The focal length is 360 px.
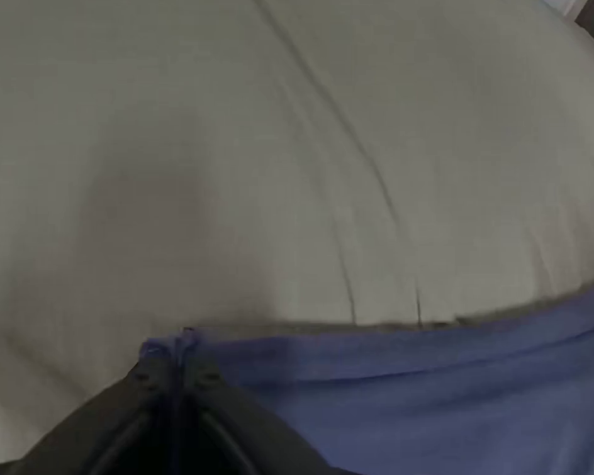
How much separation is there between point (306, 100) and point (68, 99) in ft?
0.419

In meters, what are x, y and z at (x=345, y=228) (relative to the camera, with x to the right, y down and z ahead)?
(0.022, -0.004, 0.162)

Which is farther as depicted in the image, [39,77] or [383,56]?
[383,56]

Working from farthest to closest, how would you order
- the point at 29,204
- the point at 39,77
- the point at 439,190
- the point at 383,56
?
the point at 383,56, the point at 439,190, the point at 39,77, the point at 29,204

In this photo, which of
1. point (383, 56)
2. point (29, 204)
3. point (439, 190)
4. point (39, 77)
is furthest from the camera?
point (383, 56)

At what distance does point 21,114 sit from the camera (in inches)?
5.05

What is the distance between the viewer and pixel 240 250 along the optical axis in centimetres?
14.1

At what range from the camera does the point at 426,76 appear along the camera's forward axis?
0.247m

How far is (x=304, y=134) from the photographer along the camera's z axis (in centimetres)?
17.7

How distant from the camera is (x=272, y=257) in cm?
14.5

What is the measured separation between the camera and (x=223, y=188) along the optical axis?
0.489ft

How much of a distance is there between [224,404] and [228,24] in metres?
0.217

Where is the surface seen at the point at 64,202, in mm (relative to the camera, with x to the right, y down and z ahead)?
(-93, -14, 121)

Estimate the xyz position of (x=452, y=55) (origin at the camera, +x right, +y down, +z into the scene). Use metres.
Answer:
(0.152, -0.154, 0.284)

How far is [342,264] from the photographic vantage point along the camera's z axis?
155 millimetres

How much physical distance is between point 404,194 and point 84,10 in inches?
8.99

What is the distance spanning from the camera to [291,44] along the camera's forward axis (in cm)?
21.0

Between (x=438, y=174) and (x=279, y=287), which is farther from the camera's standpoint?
(x=438, y=174)

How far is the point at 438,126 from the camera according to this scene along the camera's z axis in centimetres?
22.2

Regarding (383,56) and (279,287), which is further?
(383,56)

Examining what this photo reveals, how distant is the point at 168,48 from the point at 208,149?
7.8 cm

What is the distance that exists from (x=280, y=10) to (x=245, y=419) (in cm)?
25.6

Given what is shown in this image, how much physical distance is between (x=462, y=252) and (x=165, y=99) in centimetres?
17.3
